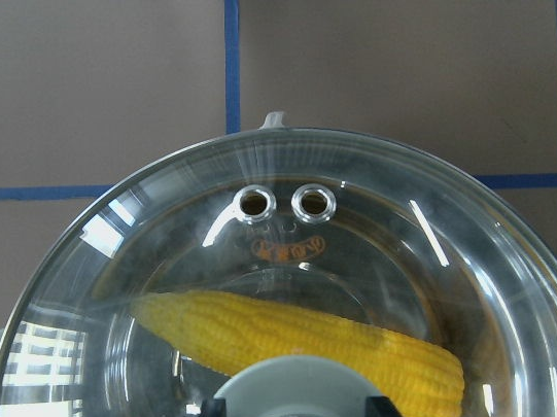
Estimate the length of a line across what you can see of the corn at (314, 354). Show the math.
Actual size ≈ 17.3 cm
Edges: (139, 298), (461, 401)
Size in pixels = sqrt((461 - 139)^2 + (401 - 298)^2) = 338 px
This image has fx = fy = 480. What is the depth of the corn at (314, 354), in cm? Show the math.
Depth = focal length * actual size / size in pixels = 480 * 17.3 / 338 = 24.6 cm
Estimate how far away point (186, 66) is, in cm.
34.8
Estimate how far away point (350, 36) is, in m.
0.346
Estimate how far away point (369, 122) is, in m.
0.342
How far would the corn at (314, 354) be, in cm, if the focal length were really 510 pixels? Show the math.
Depth = focal length * actual size / size in pixels = 510 * 17.3 / 338 = 26.1 cm
